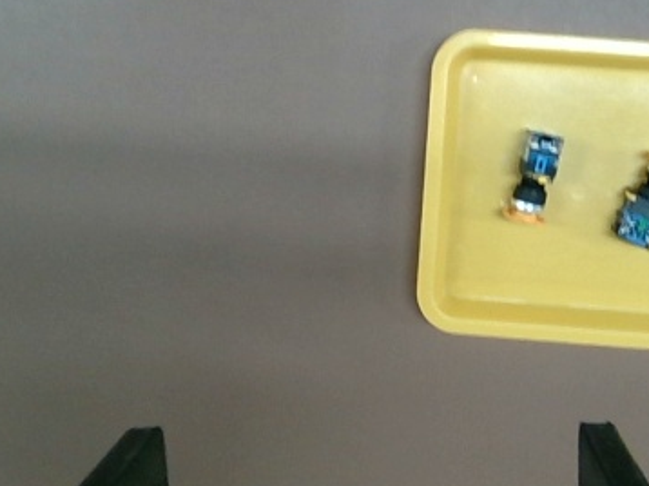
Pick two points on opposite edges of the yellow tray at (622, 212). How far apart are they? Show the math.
Actual size ≈ 26.5 cm
Opposite edges: (613, 346), (635, 42)
Apparent size = sqrt((635 - 613)^2 + (346 - 42)^2) = 305 px
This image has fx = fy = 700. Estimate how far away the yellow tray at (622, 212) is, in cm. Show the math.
Depth = focal length * actual size / apparent size = 700 * 26.5 / 305 = 60.8 cm
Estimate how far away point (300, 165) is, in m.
0.635
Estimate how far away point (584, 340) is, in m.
0.620
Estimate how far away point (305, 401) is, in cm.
67.0
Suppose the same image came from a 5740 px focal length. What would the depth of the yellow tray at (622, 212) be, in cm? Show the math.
Depth = focal length * actual size / apparent size = 5740 * 26.5 / 305 = 498.7 cm
